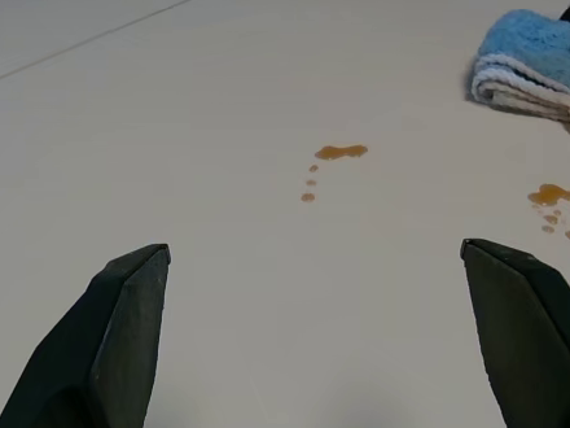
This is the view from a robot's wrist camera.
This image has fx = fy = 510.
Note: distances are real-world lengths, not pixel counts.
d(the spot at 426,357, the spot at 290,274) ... 3 in
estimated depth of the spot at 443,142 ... 14 in
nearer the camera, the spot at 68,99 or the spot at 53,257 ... The spot at 53,257
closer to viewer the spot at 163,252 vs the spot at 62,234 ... The spot at 163,252
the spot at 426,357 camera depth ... 8 in
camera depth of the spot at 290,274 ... 10 in
